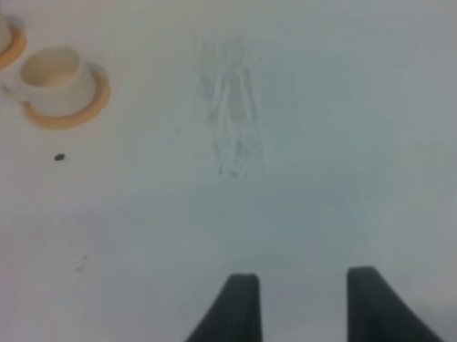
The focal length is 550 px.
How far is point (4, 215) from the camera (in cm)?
41.8
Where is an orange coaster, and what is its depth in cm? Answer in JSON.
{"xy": [17, 45], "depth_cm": 53.4}
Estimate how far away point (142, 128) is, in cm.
47.0
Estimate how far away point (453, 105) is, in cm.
47.6
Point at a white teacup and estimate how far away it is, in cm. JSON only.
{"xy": [54, 79], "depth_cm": 48.4}
